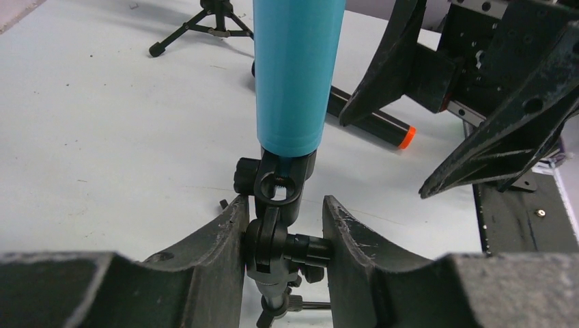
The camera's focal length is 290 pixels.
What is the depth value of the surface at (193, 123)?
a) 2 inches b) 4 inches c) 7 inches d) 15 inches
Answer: d)
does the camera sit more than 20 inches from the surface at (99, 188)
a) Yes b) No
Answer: b)
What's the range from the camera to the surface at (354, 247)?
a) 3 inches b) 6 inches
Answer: a)
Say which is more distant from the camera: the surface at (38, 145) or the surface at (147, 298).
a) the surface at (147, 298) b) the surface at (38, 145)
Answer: b)
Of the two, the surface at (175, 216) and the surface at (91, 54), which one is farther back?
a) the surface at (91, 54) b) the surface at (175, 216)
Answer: a)
